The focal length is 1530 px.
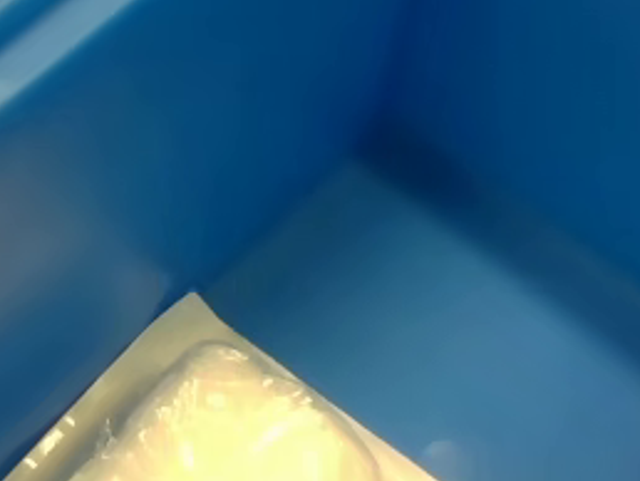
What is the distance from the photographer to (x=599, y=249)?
328mm

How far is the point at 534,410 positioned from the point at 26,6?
0.492ft

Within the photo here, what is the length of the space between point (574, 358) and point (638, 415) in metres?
0.017

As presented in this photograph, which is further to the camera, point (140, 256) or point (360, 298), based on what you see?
point (360, 298)

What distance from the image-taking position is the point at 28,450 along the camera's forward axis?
29.3 cm

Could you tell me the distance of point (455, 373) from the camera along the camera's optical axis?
318 millimetres

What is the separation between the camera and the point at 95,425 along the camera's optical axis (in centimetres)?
29.6

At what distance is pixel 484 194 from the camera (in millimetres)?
339

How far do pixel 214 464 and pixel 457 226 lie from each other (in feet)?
0.294

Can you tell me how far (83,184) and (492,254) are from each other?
4.66 inches

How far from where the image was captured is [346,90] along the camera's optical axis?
1.022ft

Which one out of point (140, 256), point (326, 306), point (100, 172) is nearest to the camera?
point (100, 172)

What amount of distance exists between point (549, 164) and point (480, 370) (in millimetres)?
44

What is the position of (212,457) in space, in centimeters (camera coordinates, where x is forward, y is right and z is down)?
(27.4, -1.9, 3.9)

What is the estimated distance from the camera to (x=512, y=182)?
0.331 metres

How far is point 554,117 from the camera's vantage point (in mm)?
307

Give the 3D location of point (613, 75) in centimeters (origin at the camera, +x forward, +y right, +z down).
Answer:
(28.8, 5.3, -3.0)

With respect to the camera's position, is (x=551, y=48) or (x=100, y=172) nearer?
(x=100, y=172)

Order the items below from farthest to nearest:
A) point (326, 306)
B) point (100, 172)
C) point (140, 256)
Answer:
point (326, 306) → point (140, 256) → point (100, 172)

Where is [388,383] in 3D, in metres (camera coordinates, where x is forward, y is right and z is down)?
(0.316, 0.014, 0.029)

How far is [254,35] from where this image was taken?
0.257 meters

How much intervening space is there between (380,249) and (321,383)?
0.113ft
